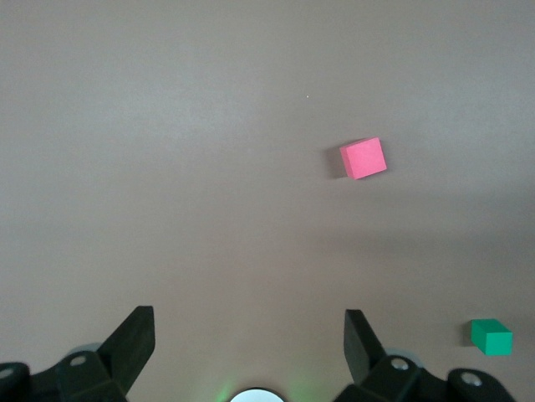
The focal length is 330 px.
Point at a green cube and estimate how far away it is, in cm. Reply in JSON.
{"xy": [491, 337], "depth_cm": 63.3}
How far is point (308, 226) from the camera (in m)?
0.66
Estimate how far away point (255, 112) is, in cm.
62.0
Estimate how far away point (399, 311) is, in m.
0.68
